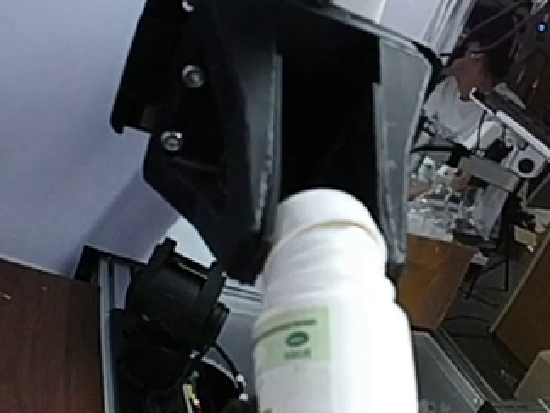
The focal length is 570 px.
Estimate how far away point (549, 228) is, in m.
2.946
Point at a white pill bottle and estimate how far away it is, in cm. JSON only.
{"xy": [336, 381], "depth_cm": 8.3}
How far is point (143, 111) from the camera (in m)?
0.182
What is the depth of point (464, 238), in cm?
87.3
